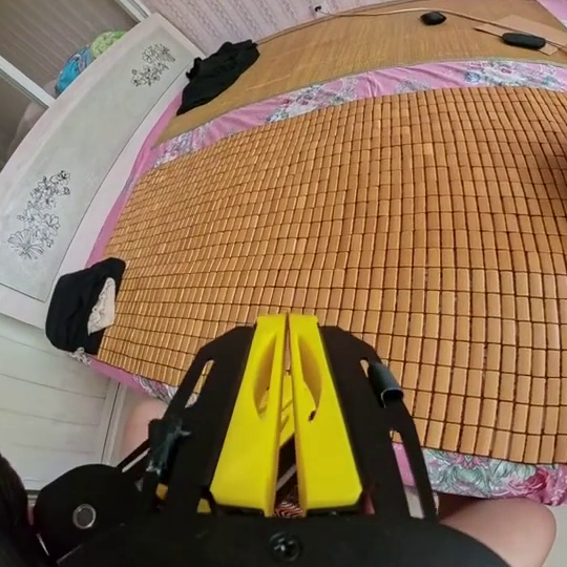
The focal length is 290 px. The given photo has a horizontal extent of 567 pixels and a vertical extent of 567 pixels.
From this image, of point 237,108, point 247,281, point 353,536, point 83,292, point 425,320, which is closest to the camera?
point 353,536

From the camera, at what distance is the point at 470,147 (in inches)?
20.95

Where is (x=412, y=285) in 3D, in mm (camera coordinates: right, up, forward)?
(218, 1, 470)

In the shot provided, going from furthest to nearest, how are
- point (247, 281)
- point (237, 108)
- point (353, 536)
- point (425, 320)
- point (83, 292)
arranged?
point (237, 108) → point (83, 292) → point (247, 281) → point (425, 320) → point (353, 536)

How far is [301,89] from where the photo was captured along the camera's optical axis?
0.954 meters

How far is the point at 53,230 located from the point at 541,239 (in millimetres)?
1627

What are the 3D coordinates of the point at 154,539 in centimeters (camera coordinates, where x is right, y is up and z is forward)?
(-2.5, -4.7, 3.9)

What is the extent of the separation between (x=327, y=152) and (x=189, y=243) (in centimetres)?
45.5

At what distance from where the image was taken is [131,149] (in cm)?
137.2

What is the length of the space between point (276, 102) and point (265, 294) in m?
0.790

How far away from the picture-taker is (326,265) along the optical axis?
22.53 inches

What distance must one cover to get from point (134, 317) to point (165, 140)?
3.318 feet

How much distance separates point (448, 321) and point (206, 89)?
1577 mm

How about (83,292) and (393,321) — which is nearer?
(393,321)

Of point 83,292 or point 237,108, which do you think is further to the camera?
point 237,108

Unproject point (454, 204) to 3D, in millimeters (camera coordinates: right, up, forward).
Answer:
(322, 158, 498)

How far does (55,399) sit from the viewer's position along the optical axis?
115.1 cm

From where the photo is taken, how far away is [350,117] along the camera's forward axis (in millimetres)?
755

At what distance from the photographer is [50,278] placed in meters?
1.064

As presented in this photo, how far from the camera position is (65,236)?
112.3 cm

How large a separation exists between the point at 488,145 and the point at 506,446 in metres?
0.589

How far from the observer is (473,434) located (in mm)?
327

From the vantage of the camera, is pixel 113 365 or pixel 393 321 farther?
pixel 113 365
